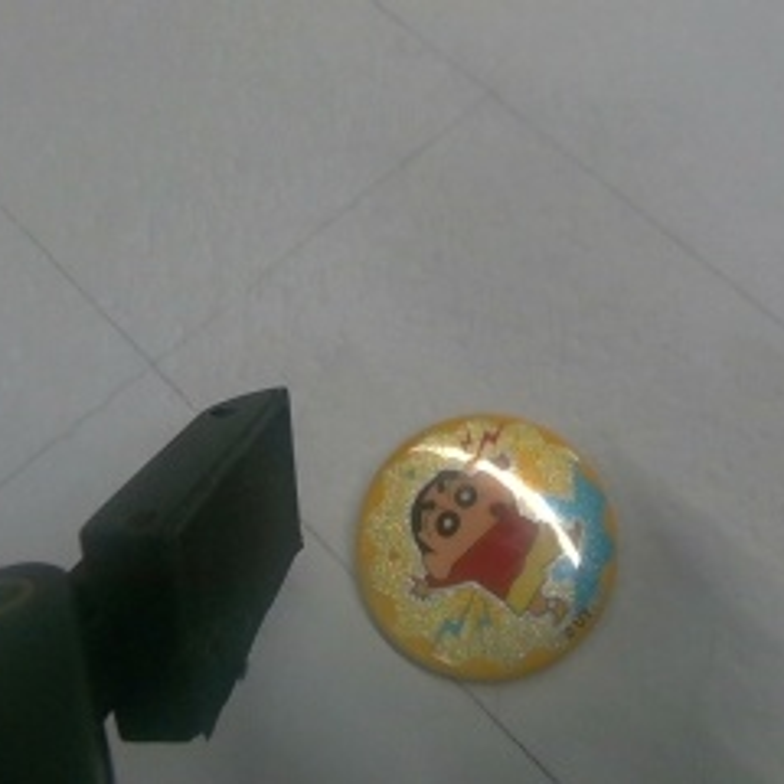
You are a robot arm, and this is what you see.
<question>Is the round badge more than 0.03 m wide, edge to edge?</question>
<answer>yes</answer>
<question>Find the distance between the round badge and the camera. Use metres. Round it. Digits only.</question>
<answer>0.12</answer>
